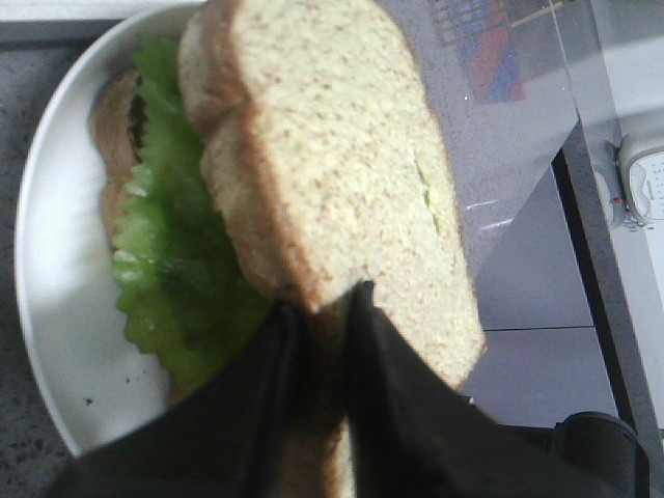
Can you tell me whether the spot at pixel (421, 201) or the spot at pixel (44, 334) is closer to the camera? The spot at pixel (44, 334).
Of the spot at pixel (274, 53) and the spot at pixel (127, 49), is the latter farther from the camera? Yep.
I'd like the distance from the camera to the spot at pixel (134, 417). 14.6 cm.
